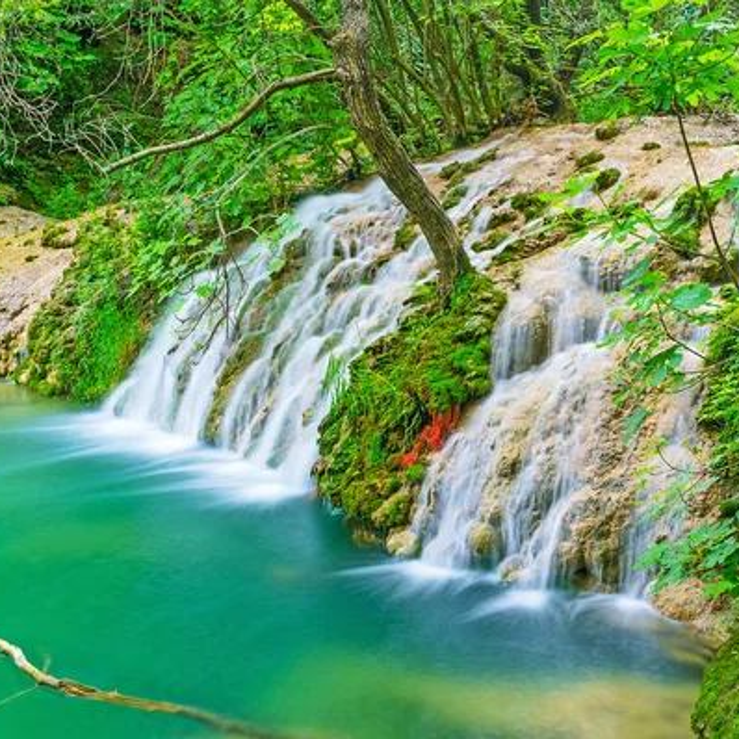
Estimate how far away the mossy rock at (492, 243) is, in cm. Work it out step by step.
Endpoints: (474, 252), (505, 231)
True size ≈ 35.1 cm
Size in pixels = √((505 − 474)² + (252 − 231)²) = 37 px
Focal length ≈ 820 px
Distance = focal length × true size ÷ size in pixels = 820 × 35.1 ÷ 37 = 777.9 cm
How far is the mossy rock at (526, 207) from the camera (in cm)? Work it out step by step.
Endpoints: (510, 205), (548, 205)
True size ≈ 36.2 cm
Size in pixels = 548 − 510 = 38 px
Distance = focal length × true size ÷ size in pixels = 820 × 36.2 ÷ 38 = 781.2 cm
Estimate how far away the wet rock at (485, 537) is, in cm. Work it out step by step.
Endpoints: (483, 522), (483, 556)
True size ≈ 19.9 cm
Size in pixels = 556 − 522 = 34 px
Distance = focal length × true size ÷ size in pixels = 820 × 19.9 ÷ 34 = 479.9 cm
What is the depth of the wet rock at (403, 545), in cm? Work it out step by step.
Endpoints: (385, 543), (421, 543)
True size ≈ 22.8 cm
Size in pixels = 421 − 385 = 36 px
Distance = focal length × true size ÷ size in pixels = 820 × 22.8 ÷ 36 = 519.3 cm
